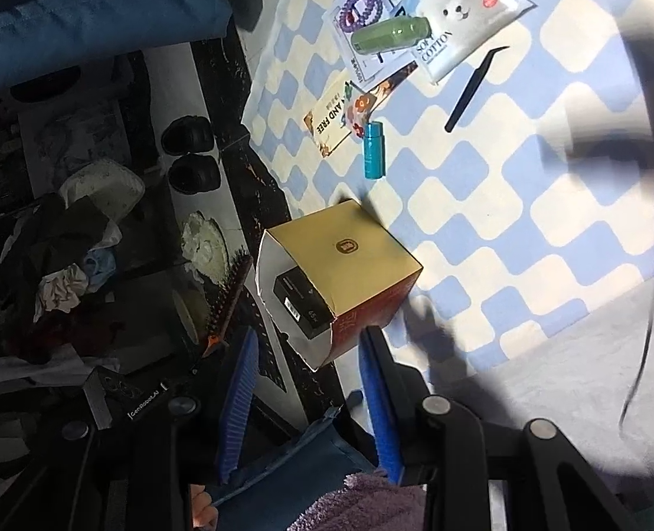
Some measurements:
### What's the length of the vector from the spot at pixel 443,167 to the spot at pixel 177,114 in m? A rough figure will do.
approx. 0.91 metres

### Give me the depth of the spot at pixel 465,94. Use m. A rough figure will do.
approx. 0.31 metres

### how far away is the spot at pixel 225,257 from the camera in this shot
Use m. A rough figure will do.
approx. 1.03 metres

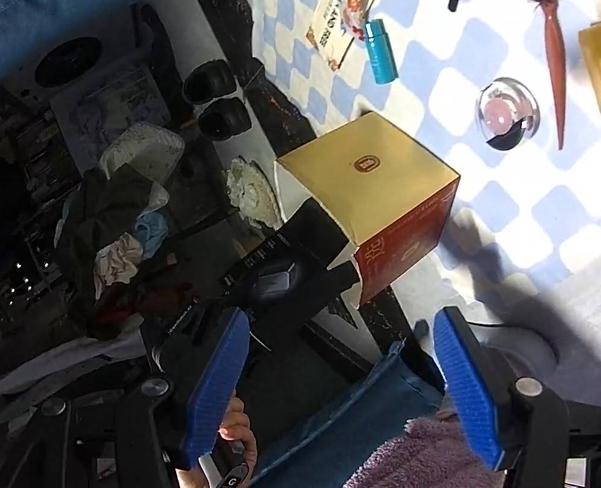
### What's the length of the vector from the spot at pixel 560,271 to the spot at pixel 251,25 in m? A rough figure will do.
approx. 0.63 metres

### Give me the depth of the spot at pixel 334,391. Use m. A rough figure will do.
approx. 1.27 metres

### how far away is the spot at pixel 560,271 from the camera in this shot
Use m. A rough figure will do.
approx. 0.30 metres

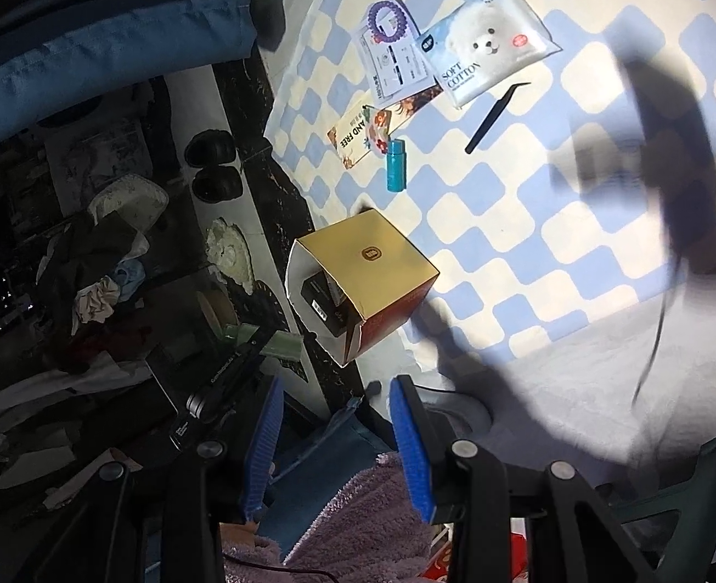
### What's the length of the vector from the spot at pixel 533,417 to the spot at pixel 119,432 in m? A rough figure will do.
approx. 1.78 metres

### Give me the depth of the spot at pixel 153,39. Use m. A rough figure will do.
approx. 0.30 metres

### how far away is the spot at pixel 349,100 from the camera in this shot
Use m. A rough figure will do.
approx. 0.43 metres

